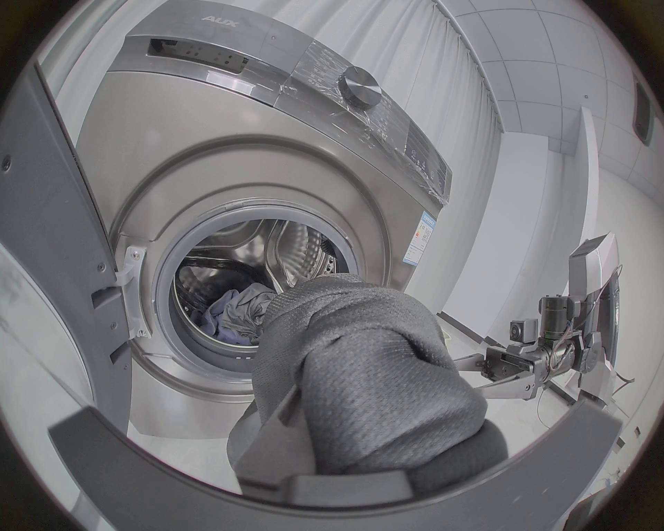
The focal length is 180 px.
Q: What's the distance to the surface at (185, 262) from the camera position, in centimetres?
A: 40.8 centimetres.
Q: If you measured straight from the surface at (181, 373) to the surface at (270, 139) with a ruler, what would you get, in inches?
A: 14.5 inches.
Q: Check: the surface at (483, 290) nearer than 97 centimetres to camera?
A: No.
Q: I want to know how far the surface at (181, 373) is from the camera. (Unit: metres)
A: 0.214 metres.
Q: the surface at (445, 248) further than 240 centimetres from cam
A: No.
